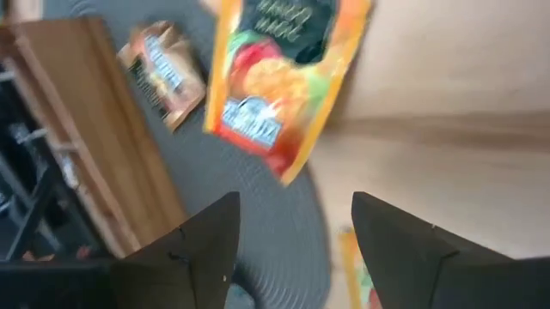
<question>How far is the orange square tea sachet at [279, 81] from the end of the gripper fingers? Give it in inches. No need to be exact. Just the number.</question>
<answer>2</answer>
